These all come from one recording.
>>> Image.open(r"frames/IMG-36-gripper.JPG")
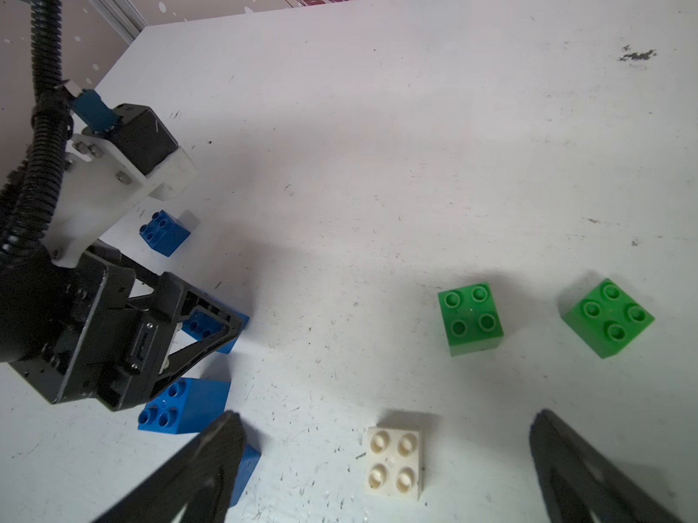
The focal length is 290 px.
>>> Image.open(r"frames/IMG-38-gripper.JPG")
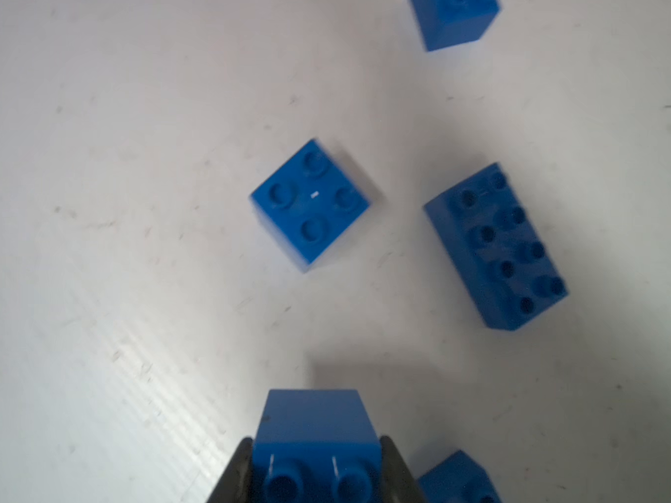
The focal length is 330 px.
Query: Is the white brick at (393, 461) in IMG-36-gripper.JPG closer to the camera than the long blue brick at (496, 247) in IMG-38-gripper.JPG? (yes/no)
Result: no
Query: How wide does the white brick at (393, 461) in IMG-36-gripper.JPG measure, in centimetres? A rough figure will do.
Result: 3 centimetres
